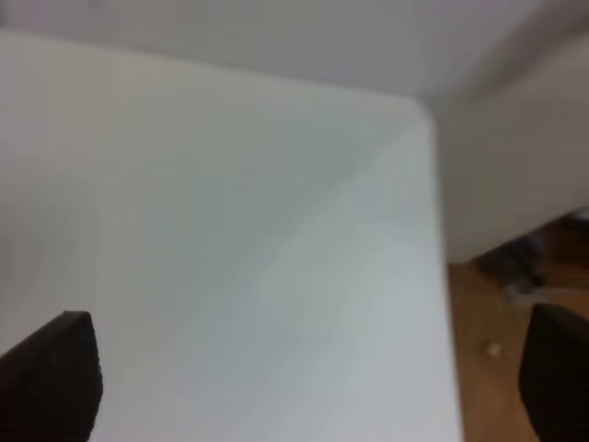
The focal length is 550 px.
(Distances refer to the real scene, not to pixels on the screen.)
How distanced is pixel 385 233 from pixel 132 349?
0.722ft

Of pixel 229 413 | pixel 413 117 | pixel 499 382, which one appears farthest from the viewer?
pixel 499 382

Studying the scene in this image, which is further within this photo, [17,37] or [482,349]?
[482,349]

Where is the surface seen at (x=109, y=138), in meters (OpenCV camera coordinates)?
(-0.139, -0.065, 0.423)

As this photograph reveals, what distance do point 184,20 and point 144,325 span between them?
22.6 cm

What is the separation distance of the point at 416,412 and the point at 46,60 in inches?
15.27

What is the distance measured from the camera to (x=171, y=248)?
1.341 ft

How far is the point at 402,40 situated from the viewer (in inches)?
17.73

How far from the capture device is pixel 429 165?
0.504 metres

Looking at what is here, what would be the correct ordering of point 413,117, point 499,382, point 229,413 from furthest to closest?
point 499,382 → point 413,117 → point 229,413

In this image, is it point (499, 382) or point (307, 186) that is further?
point (499, 382)

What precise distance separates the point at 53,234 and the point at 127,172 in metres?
0.069

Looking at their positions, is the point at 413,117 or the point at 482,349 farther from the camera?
the point at 482,349

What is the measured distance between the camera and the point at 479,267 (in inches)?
58.60

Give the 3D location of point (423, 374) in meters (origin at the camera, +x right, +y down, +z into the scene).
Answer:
(0.102, 0.116, 0.432)

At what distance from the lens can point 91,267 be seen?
0.388m

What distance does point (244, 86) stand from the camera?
18.68 inches

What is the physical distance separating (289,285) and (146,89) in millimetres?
193

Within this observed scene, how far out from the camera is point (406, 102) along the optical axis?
52.1 centimetres

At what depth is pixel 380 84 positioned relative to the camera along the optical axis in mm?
506

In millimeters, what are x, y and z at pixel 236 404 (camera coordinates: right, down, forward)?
(-39, 124, 383)

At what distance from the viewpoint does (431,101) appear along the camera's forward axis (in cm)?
54.4

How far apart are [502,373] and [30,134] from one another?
1.289 metres
